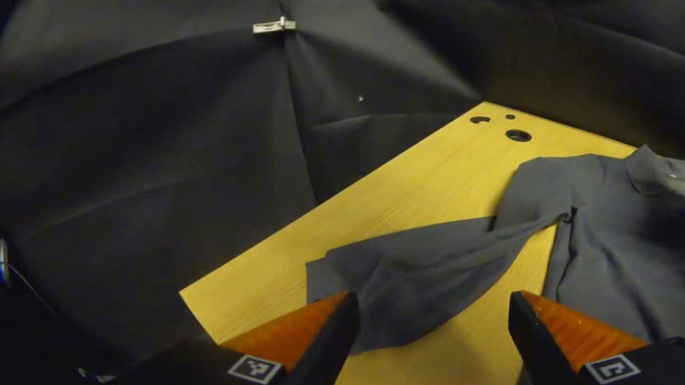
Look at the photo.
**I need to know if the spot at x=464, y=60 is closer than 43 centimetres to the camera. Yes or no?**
no

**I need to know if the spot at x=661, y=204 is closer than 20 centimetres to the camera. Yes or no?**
no

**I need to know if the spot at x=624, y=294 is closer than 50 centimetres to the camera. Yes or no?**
yes

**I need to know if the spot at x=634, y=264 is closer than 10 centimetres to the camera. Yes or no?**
no

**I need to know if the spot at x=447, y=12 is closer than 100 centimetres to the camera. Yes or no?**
yes

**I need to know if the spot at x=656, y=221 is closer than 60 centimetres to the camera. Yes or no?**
yes

